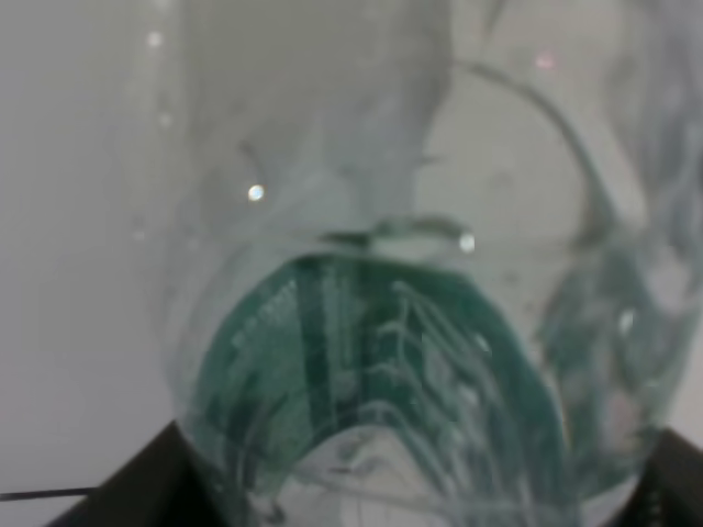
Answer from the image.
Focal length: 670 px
### distance camera the point at (22, 435)
Measure in inches.
About 10.9 inches.

### From the camera's point of view, which is nearer: the point at (82, 275) or the point at (47, 20)?
The point at (47, 20).

### depth of the point at (15, 41)
Measure in inches.
About 8.6 inches.

### How far away from the viewer does the point at (87, 303) sit, in inches?
About 10.2 inches.

### Are the camera and the point at (93, 437) separated by more than 6 inches?
Yes.

### For this image, determine the depth of the point at (32, 472). Measure in inches.
About 11.2 inches.

### Kindly provide the distance between the point at (15, 41) and the point at (47, 20). Measure in inches.
About 0.5 inches.

